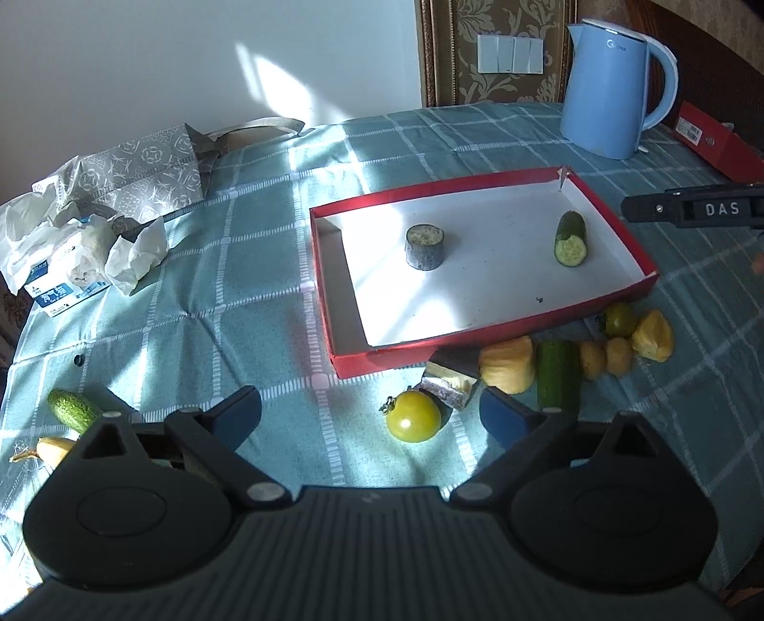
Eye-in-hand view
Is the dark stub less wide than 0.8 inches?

No

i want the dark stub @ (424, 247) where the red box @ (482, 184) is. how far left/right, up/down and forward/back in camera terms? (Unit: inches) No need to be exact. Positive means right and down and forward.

+3, -3, +3

